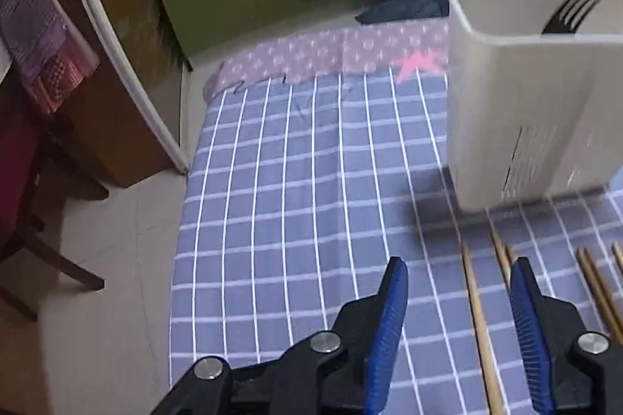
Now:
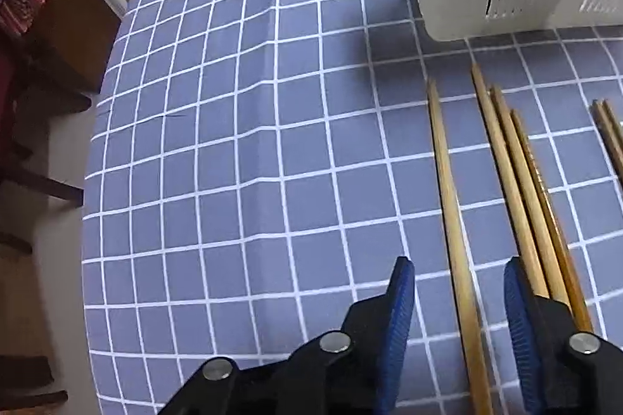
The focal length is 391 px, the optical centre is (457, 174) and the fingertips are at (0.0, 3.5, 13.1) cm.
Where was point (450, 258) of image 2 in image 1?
[481, 362]
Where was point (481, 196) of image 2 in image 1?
[501, 320]
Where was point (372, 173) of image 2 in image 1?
[425, 306]
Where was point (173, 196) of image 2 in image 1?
[265, 315]
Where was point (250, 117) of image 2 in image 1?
[330, 263]
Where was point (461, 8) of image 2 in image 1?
[485, 193]
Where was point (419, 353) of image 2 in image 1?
out of view
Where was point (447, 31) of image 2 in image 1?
[474, 205]
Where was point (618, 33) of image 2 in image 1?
[596, 194]
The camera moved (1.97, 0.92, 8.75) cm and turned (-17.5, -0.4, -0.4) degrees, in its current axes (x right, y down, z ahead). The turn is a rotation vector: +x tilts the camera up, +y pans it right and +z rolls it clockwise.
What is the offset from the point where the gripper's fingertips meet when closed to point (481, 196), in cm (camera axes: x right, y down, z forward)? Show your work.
Match in image 1: (501, 320)
Lens distortion: too large to triangulate
Estimated depth ≈ 17.8 cm
Right of the camera = (x - centre x) · depth / focal length = (481 - 457) · 17.8 / 391 = 1.1 cm
Down from the camera = (y - centre y) · depth / focal length = (196 - 174) · 17.8 / 391 = 1.0 cm
From the fingertips = (right, down, depth) - fingertips = (1.1, 1.0, 17.8) - (0.0, 3.5, 13.1) = (1.1, -2.5, 4.7) cm
Between the fingers? no
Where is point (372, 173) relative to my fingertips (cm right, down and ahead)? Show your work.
Match in image 1: (425, 306)
Lens distortion: small
With the camera's turn undone = (425, 306) rotated by (17.5, 0.4, 0.4) degrees = (429, 182)
Parallax in x = 429 - 372 = 57 px
Pixels from centre = 429 - 457 = -28 px
Depth = (focal length · move right - pixels from centre · move ahead) / parallax = (391 · 1.97 - (-28) · 8.75) / 57 = (770.27 - (-245)) / 57 = 1015.27 / 57 = 17.8 cm
Right of the camera = (x - centre x) · depth / focal length = (372 - 457) · 17.8 / 391 = -3.9 cm
Down from the camera = (y - centre y) · depth / focal length = (173 - 174) · 17.8 / 391 = 0.0 cm
From the fingertips = (right, down, depth) - fingertips = (-3.9, 0.0, 17.8) - (0.0, 3.5, 13.1) = (-3.9, -3.5, 4.7) cm
Between the fingers? no
